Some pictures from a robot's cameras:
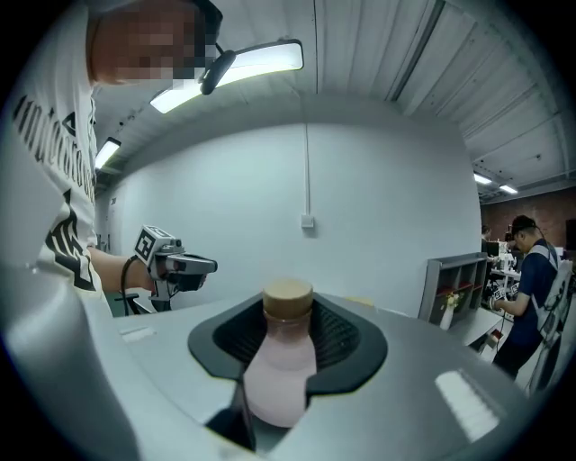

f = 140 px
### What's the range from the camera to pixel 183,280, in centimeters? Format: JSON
{"estimate_cm": 27.0}

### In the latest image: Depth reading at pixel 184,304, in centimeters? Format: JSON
{"estimate_cm": 112.2}

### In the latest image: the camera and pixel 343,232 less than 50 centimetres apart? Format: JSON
{"estimate": false}

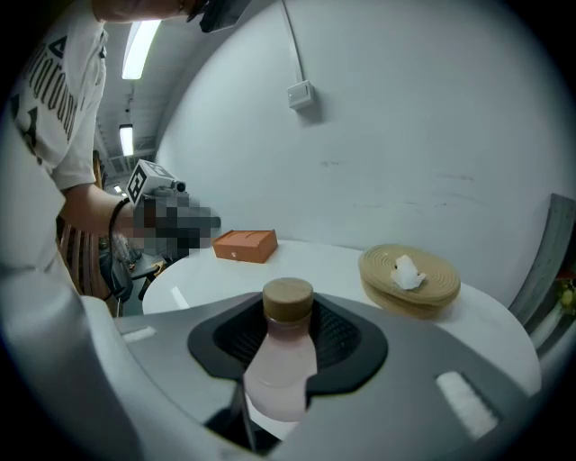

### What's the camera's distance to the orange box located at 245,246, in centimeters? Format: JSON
{"estimate_cm": 47.5}

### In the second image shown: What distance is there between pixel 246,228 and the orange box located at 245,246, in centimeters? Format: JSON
{"estimate_cm": 38.8}

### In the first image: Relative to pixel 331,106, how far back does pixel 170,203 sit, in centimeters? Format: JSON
{"estimate_cm": 21.8}

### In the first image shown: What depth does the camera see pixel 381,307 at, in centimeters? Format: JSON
{"estimate_cm": 85.8}

